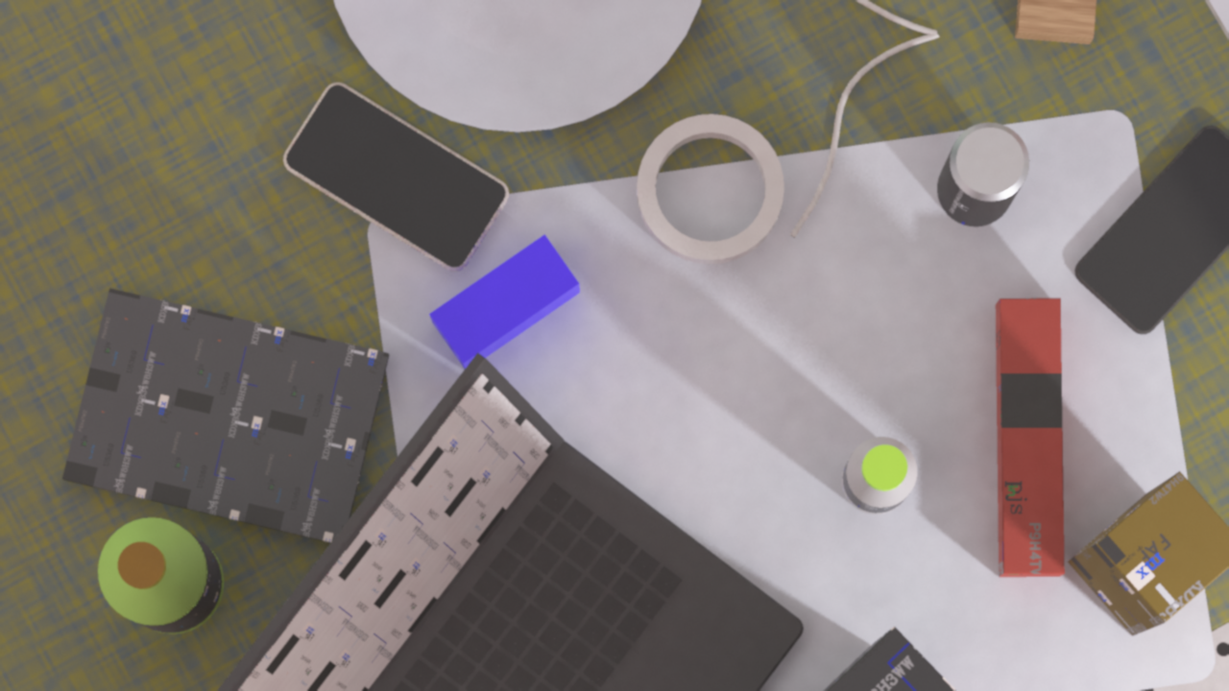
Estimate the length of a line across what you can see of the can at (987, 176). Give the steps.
Real size ≈ 5.1 cm
Edges: (948, 157), (1017, 191)
Size in the image = sqrt((1017 - 948)^2 + (191 - 157)^2) = 77 px
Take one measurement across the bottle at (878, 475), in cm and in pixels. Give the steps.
Real size ≈ 4.7 cm
Edges: (848, 460), (910, 491)
Size in the image = sqrt((910 - 848)^2 + (491 - 460)^2) = 69 px
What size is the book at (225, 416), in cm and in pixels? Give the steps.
Real size ≈ 19.8 cm
Edges: (85, 383), (366, 449)
Size in the image = sqrt((366 - 85)^2 + (449 - 383)^2) = 289 px
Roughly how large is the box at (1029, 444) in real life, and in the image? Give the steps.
Real size ≈ 18.9 cm
Edges: (1027, 298), (1031, 575)
Size in the image = sqrt((1031 - 1027)^2 + (575 - 298)^2) = 277 px
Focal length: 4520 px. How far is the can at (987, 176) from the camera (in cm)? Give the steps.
Depth = focal length * real size / size in the image = 4520 * 5.1 / 77 = 299.4 cm
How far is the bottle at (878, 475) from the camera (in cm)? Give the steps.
Depth = focal length * real size / size in the image = 4520 * 4.7 / 69 = 307.9 cm
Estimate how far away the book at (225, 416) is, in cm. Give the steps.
Depth = focal length * real size / size in the image = 4520 * 19.8 / 289 = 309.7 cm
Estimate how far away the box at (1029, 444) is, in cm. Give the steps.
Depth = focal length * real size / size in the image = 4520 * 18.9 / 277 = 308.4 cm
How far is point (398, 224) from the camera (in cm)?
312.4
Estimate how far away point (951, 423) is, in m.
3.116
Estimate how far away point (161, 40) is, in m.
3.147
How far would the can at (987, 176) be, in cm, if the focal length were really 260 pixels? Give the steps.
Depth = focal length * real size / size in the image = 260 * 5.1 / 77 = 17.2 cm
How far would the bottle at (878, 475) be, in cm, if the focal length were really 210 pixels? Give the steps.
Depth = focal length * real size / size in the image = 210 * 4.7 / 69 = 14.3 cm
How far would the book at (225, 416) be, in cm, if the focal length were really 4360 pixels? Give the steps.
Depth = focal length * real size / size in the image = 4360 * 19.8 / 289 = 298.7 cm
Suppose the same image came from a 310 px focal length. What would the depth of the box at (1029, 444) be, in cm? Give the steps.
Depth = focal length * real size / size in the image = 310 * 18.9 / 277 = 21.2 cm
